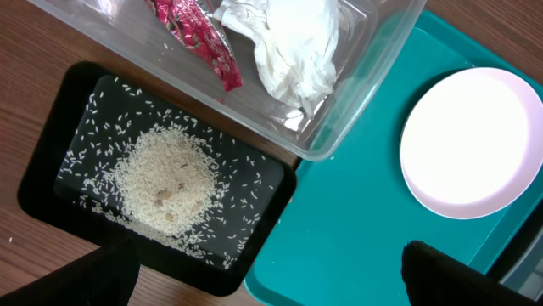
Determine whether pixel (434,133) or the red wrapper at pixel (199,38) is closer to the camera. the red wrapper at pixel (199,38)
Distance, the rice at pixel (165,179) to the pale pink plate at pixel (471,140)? 39.3 cm
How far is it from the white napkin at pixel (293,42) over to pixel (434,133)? 21.5 cm
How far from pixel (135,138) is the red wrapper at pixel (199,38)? 14.3 cm
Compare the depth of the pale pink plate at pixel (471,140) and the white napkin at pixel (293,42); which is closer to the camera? the white napkin
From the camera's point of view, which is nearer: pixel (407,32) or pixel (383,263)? pixel (407,32)
